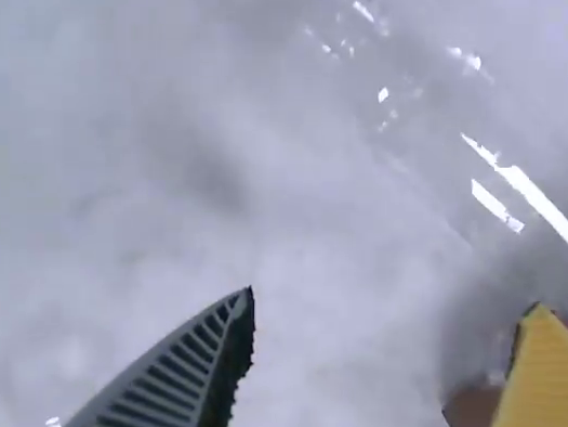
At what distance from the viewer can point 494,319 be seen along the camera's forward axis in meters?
0.17

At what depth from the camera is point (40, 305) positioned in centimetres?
14.9

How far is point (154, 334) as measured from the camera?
6.12 inches

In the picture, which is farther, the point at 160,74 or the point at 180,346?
the point at 160,74

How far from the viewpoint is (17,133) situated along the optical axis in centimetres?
13.0

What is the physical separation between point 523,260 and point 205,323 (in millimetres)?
108

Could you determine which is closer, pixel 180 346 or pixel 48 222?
pixel 180 346

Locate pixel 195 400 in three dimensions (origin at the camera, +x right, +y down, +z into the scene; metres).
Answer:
(-0.015, 0.032, 0.086)

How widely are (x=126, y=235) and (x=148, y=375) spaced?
2.40 inches

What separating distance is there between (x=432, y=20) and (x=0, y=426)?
0.18 metres

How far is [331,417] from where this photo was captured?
0.574ft

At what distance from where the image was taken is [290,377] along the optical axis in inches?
6.57

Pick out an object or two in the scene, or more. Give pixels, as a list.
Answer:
- clear bottle [481,154]

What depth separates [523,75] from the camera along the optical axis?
0.450 ft

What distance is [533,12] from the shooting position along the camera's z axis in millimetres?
132

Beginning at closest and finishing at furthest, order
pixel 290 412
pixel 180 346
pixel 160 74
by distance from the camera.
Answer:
pixel 180 346 → pixel 160 74 → pixel 290 412

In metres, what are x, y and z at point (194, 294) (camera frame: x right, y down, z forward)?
(-0.028, 0.025, 0.152)

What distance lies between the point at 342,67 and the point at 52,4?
74 millimetres
